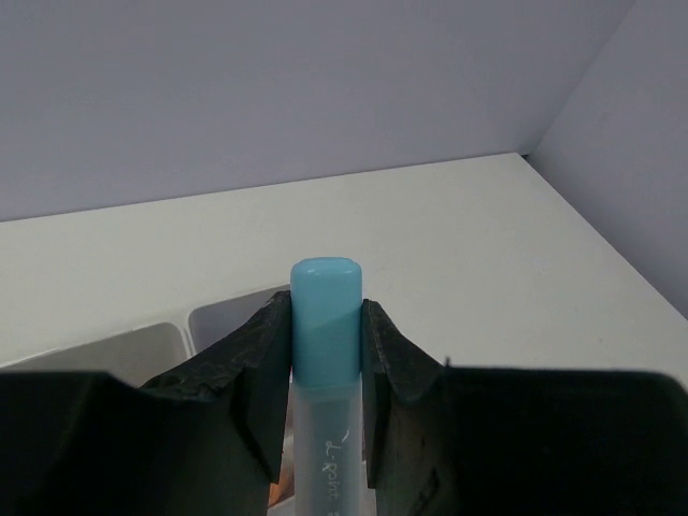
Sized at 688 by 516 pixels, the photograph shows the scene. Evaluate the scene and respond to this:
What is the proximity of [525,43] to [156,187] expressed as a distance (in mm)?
446

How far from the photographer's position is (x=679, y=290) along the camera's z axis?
0.545 meters

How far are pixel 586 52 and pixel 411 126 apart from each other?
26.5cm

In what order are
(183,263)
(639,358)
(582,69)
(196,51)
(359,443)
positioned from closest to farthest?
(359,443), (196,51), (183,263), (639,358), (582,69)

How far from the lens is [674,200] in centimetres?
53.0

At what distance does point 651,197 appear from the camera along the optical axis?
21.70 inches

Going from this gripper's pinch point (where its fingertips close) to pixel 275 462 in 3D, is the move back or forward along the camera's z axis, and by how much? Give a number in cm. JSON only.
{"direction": "back", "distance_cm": 4.2}

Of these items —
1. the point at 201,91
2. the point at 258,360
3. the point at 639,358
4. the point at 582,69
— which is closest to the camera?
the point at 258,360

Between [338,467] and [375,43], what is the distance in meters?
0.385

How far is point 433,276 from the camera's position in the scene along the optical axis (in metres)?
0.460

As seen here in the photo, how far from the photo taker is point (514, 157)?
662mm

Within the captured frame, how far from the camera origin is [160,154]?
0.395 m

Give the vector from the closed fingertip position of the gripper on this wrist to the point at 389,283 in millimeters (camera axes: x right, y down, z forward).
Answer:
(53, 6, 290)

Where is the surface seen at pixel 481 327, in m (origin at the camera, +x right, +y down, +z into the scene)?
(0.140, 0.067, 0.431)

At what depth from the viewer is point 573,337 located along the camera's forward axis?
1.482ft

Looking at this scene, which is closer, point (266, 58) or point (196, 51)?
point (196, 51)

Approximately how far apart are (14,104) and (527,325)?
49.6cm

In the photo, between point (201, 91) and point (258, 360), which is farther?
point (201, 91)

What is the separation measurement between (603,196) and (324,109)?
43.7 cm

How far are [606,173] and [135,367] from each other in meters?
0.641

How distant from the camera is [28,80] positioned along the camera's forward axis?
11.84 inches

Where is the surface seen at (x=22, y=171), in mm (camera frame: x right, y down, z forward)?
(-271, -76, 351)

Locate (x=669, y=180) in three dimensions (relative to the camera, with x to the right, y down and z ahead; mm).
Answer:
(413, -104, 530)

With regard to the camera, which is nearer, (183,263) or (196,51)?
(196,51)

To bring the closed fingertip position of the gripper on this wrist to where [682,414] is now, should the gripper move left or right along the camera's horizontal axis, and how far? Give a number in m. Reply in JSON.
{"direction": "right", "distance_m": 0.032}

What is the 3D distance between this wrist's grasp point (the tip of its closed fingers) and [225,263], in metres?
0.279

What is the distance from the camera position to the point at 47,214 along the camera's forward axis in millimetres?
393
